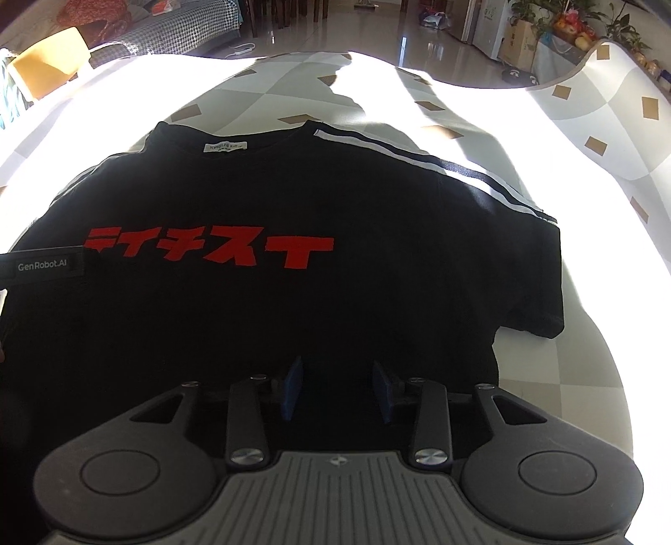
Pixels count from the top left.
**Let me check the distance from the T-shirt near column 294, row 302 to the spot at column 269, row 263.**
Approx. 3.5cm.

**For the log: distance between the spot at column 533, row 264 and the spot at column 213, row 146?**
Approx. 29.3cm.

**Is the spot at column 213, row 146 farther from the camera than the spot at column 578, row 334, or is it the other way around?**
The spot at column 213, row 146.

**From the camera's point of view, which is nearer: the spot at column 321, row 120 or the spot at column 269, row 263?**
The spot at column 269, row 263.

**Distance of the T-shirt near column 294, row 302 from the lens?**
Approx. 18.3cm.

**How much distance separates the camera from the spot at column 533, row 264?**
Approx. 19.6cm.

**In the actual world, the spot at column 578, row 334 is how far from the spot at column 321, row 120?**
Approx. 36.4cm.

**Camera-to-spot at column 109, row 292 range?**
Approx. 17.7cm.

